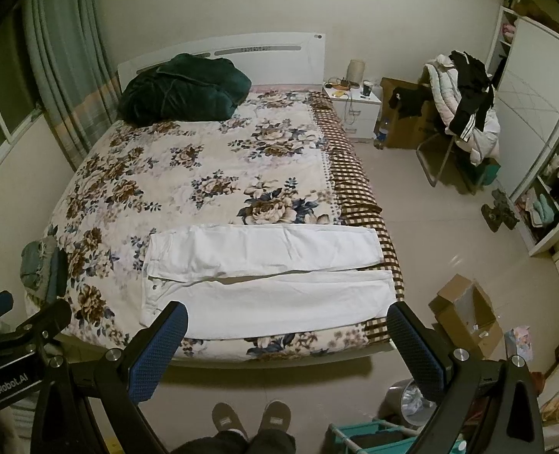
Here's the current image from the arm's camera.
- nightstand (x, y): 352,108
